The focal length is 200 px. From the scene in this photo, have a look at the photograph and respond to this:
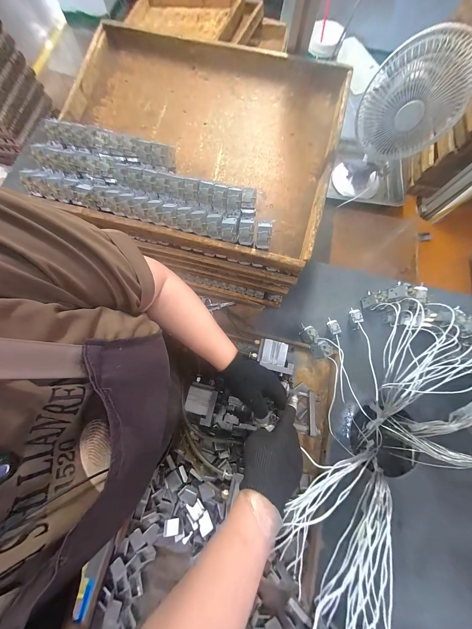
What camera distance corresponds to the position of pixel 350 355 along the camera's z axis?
1.814 ft

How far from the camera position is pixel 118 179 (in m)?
0.340

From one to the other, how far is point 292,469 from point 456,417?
0.427 metres

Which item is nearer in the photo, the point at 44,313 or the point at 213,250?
the point at 44,313

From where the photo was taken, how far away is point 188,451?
17.09 inches

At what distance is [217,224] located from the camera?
1.025 feet

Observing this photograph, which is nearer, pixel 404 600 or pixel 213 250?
pixel 213 250

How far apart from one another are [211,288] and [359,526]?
2.002ft

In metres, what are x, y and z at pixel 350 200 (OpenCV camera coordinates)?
(0.363, -0.359, 0.640)

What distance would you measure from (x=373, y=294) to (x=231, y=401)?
44.9 centimetres

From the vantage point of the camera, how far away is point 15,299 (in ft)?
0.474

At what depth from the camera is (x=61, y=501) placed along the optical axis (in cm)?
16.3

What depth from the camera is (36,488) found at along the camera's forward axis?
15.5 cm

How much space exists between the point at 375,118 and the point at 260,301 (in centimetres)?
55.6

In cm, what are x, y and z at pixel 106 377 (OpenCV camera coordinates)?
(-12.3, 6.0, 19.2)

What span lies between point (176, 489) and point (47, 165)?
660mm

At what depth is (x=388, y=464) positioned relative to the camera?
50.0cm

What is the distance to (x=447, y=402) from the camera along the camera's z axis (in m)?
0.488

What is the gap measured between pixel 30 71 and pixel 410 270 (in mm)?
2492

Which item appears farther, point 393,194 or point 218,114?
point 393,194

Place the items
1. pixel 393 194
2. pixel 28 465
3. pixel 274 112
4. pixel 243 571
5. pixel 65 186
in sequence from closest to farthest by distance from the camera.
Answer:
pixel 28 465 < pixel 243 571 < pixel 65 186 < pixel 274 112 < pixel 393 194

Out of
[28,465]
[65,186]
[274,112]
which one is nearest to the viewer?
[28,465]

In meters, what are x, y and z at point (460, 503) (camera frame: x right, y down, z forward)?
(0.537, 0.454, 0.486)
